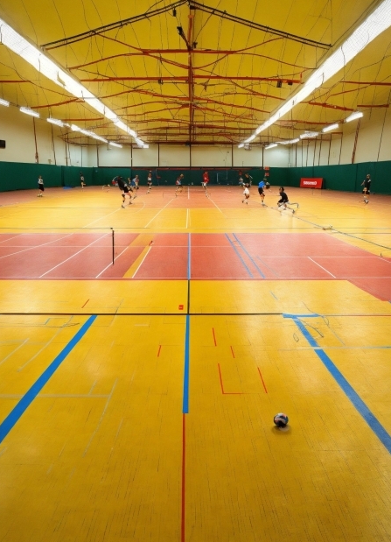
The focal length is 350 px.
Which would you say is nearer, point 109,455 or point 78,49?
point 109,455

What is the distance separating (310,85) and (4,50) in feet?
48.2

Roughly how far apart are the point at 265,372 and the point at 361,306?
2.55 metres

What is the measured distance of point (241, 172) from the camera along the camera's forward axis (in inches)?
1812

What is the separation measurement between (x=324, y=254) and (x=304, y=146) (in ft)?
130

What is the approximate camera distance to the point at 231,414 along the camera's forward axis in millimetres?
3009

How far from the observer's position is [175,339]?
4.28m

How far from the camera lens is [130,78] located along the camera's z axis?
12.5 meters

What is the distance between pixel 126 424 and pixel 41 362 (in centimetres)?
146

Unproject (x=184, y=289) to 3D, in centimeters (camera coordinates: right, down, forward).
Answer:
(-20, 31, 601)

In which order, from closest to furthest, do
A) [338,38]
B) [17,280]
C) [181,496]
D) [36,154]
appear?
1. [181,496]
2. [17,280]
3. [338,38]
4. [36,154]

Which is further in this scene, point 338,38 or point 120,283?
point 338,38

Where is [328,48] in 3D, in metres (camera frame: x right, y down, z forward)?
(5.62, -9.42, 14.33)

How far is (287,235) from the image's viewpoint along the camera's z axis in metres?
11.0

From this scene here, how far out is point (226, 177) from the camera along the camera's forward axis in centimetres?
4668

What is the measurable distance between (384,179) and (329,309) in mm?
26166

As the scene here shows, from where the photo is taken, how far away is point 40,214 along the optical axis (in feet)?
50.9

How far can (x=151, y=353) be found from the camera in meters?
3.97

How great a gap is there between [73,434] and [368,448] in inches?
88.7

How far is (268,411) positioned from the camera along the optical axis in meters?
3.05

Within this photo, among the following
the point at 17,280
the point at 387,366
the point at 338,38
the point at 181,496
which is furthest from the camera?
the point at 338,38

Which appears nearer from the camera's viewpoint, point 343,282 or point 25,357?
point 25,357

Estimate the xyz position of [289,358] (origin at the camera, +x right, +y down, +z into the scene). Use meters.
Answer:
(1.03, 0.96, 3.89)
